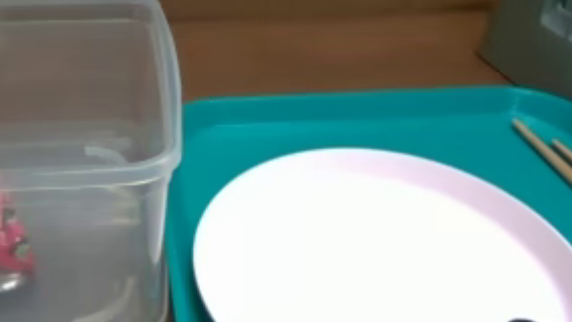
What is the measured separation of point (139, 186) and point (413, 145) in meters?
0.261

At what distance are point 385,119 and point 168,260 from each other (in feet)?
0.696

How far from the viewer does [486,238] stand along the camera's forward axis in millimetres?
369

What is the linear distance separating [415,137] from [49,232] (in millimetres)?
285

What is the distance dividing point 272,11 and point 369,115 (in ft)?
0.652

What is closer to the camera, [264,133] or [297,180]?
[297,180]

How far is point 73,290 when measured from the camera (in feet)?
0.880

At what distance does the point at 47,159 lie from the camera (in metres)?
0.396

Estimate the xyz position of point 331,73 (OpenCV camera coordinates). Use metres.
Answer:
(0.035, -0.072, 0.545)

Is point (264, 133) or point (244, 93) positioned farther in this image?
point (244, 93)

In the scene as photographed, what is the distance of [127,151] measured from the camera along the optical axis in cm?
40.3

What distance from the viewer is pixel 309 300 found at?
0.321 metres

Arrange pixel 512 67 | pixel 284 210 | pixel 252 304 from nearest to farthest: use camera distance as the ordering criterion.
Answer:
pixel 252 304, pixel 284 210, pixel 512 67

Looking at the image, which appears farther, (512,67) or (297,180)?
(512,67)

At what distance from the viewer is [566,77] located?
0.505m

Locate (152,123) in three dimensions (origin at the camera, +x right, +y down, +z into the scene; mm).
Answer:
(-66, -18, 316)

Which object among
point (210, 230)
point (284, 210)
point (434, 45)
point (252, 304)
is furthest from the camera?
point (434, 45)

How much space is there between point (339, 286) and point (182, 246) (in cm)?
8.3

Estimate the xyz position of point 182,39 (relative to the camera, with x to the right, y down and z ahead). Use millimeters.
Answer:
(-94, -110, 577)

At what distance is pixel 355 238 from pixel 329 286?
3.9 cm

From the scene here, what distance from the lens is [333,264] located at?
1.129 feet

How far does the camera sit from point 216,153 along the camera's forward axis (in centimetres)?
42.4

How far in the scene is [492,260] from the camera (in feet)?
1.170
